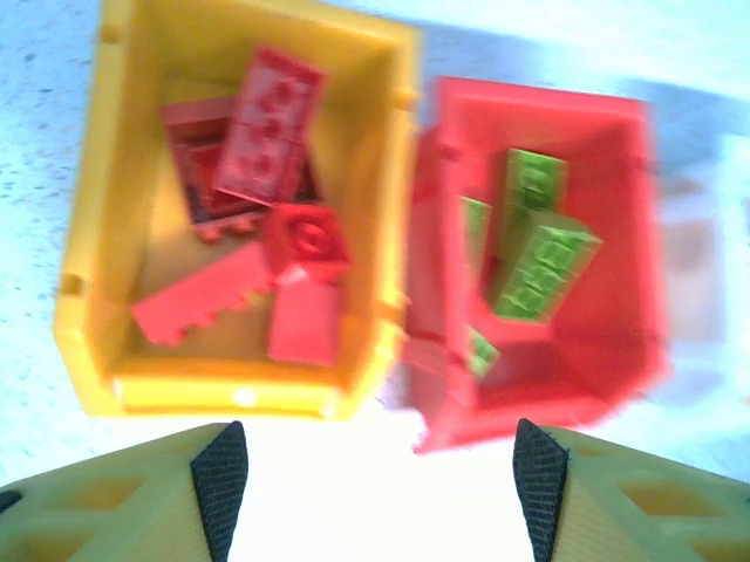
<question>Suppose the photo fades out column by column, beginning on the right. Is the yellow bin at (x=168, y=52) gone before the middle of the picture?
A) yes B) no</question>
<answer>B)</answer>
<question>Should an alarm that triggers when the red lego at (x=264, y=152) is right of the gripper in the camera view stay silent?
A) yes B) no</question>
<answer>A)</answer>
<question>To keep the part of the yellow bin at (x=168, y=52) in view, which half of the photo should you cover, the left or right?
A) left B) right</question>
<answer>B)</answer>
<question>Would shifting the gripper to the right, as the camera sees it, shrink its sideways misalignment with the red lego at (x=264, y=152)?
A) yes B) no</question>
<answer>B)</answer>
